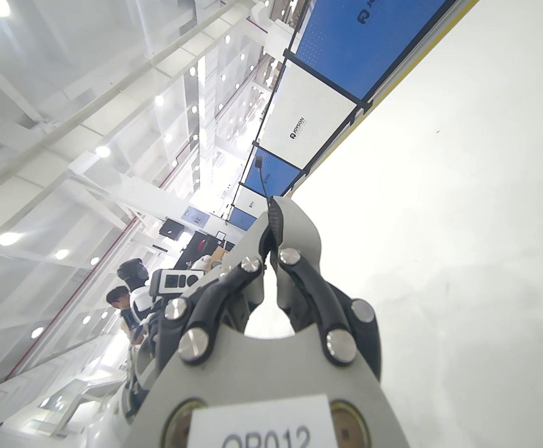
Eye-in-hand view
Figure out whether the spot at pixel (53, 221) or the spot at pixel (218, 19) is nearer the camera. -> the spot at pixel (53, 221)
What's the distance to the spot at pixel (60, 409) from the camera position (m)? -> 5.52m
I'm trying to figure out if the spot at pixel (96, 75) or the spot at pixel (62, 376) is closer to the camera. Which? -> the spot at pixel (96, 75)
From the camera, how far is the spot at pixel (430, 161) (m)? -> 0.22m
